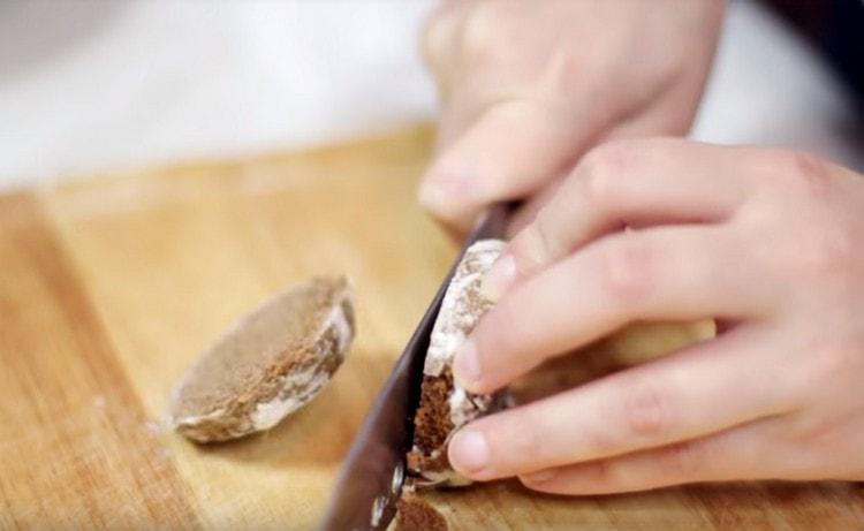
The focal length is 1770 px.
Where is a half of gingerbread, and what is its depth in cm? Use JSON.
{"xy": [439, 371], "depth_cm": 39.8}
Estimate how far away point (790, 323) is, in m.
0.383
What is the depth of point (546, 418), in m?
0.389
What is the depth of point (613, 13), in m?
0.479
